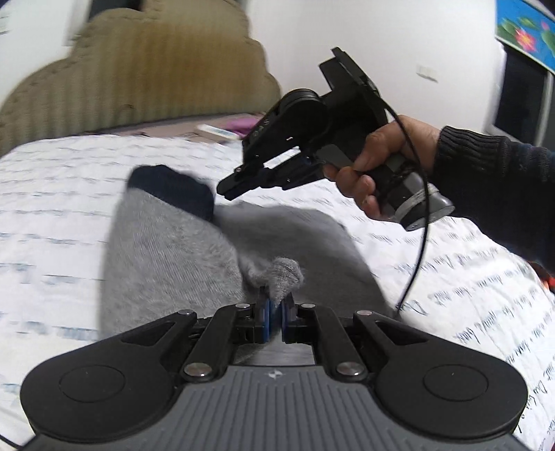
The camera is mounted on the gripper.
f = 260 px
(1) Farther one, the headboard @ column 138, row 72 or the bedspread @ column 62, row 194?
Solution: The headboard is further away.
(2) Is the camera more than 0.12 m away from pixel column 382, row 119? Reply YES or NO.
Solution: YES
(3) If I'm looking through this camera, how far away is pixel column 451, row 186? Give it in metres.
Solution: It's 0.181 m away.
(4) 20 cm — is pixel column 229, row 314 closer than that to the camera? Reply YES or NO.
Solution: YES
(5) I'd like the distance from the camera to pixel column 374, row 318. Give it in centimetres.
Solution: Maybe 8.8 cm.
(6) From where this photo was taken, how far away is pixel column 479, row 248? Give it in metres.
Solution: Around 0.399 m.
